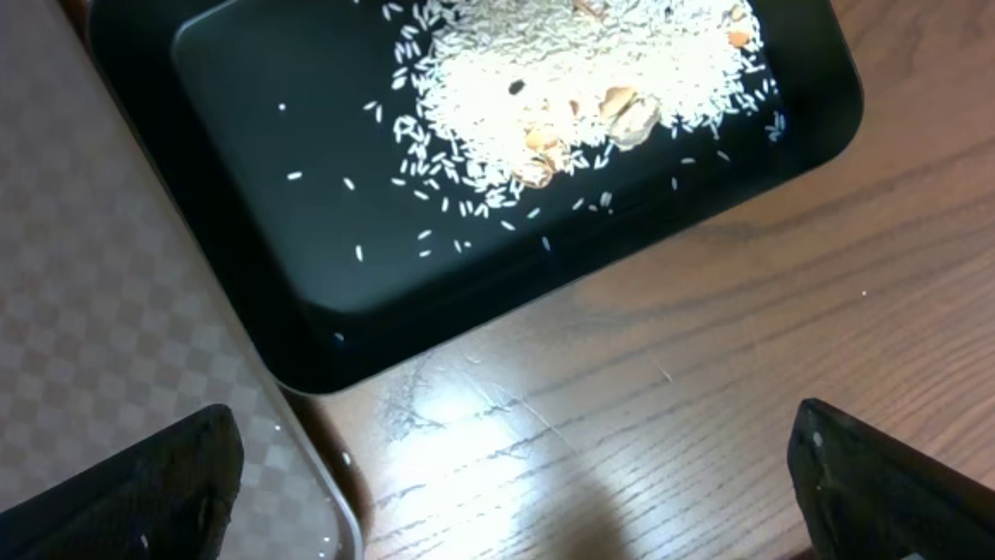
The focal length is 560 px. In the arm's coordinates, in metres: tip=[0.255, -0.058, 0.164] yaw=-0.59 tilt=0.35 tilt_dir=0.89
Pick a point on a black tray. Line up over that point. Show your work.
Black tray: pixel (236, 4)
Spot straight below the gripper: (493, 291)
Error right in the picture ≈ -0.117 m
Error up in the picture ≈ 0.131 m
Picture right, in the arm's axes = (cos(yaw), sin(yaw)) = (cos(-0.59), sin(-0.59)) = (0.831, -0.556)
Picture up, in the arm's axes = (-sin(yaw), cos(yaw)) = (0.556, 0.831)
Move = error right × picture right + error up × picture up = -0.117 × (0.831, -0.556) + 0.131 × (0.556, 0.831) = (-0.024, 0.174) m
Target = tip + move = (0.255, -0.058) + (-0.024, 0.174) = (0.231, 0.116) m
Length of the move = √((-0.024)² + 0.174²) = 0.176 m
Lined up already (within 0.02 m)? 0.176 ≥ 0.02, so no
